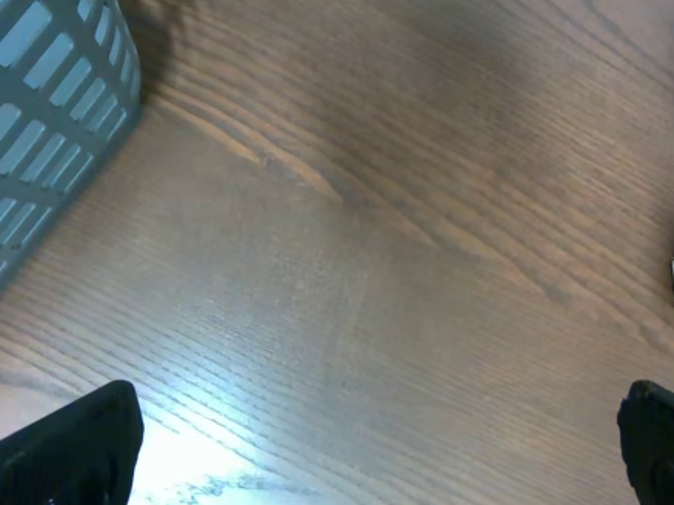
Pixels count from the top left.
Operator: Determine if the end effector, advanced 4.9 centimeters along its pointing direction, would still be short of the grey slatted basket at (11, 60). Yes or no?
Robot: yes
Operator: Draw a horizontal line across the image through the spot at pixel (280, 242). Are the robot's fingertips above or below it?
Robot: below
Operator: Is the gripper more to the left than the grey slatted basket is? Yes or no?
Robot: no
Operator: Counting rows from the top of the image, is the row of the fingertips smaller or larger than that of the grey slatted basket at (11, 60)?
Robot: larger
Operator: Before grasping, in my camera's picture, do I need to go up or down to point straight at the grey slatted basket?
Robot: up
